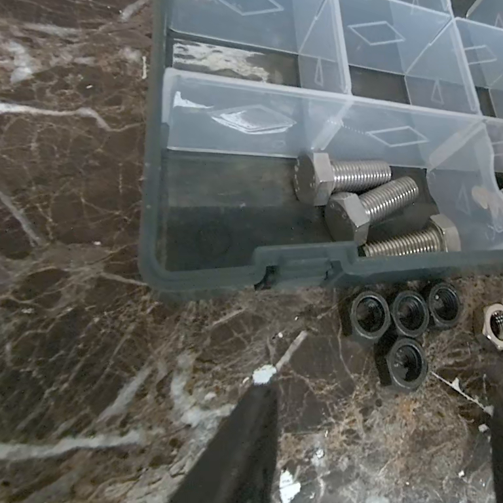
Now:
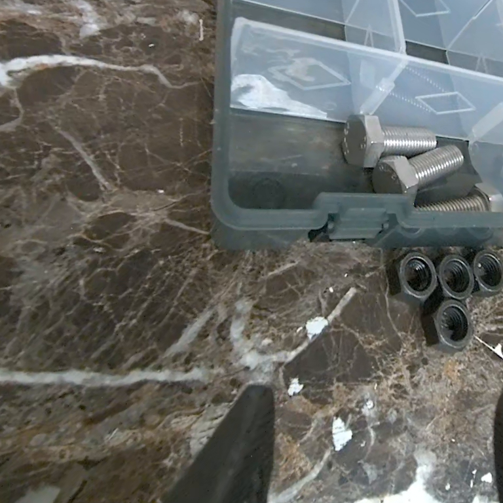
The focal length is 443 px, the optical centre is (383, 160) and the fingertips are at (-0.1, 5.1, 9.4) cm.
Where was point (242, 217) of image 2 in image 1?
[171, 279]
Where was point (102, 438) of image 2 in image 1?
out of view
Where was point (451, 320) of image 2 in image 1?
[406, 358]
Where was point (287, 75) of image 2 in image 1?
[227, 120]
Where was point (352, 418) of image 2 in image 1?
[301, 469]
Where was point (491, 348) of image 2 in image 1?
[448, 382]
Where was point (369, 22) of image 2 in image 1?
[320, 53]
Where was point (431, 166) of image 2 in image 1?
[383, 201]
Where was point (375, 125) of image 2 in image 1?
[324, 163]
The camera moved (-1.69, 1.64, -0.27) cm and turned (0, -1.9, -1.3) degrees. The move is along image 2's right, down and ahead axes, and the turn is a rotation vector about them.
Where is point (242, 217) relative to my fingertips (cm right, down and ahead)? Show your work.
Same point in image 1: (171, 279)
Lens distortion: small
Without the rotation = (171, 279) rotated by (0, 1.9, 1.3) degrees = (186, 273)
Parallax in x = 186 − 242 = -56 px
Pixels from centre = 186 − 383 = -197 px
Depth = (focal length × move right − pixels from centre × move ahead) ÷ parallax = (443 × (-1.69) − (-197) × (-0.27)) ÷ (-56) = (-748.67 − 53.19) ÷ (-56) = -801.86 ÷ (-56) = 14.3 cm
Right of the camera = (x − centre x) × depth ÷ focal length = (242 − 383) × 14.3 ÷ 443 = -4.6 cm
Down from the camera = (y − centre y) × depth ÷ focal length = (217 − 160) × 14.3 ÷ 443 = 1.8 cm
From the fingertips = (right, down, depth) − fingertips = (-4.6, 1.8, 14.3) − (-0.1, 5.1, 9.4) = (-4.5, -3.3, 4.9) cm
Between the fingers? no
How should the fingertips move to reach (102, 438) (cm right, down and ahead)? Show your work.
Same point in image 1: out of view, so can't triangulate
Depth by eye ≈ 14.4 cm
Right of the camera ≈ -9.2 cm
Down from the camera ≈ 8.5 cm
From the fingertips = (right, down, depth) − fingertips = (-9.2, 8.5, 14.4) − (-0.1, 5.1, 9.4) = (-9.1, 3.4, 5.0) cm
Between the fingers? no
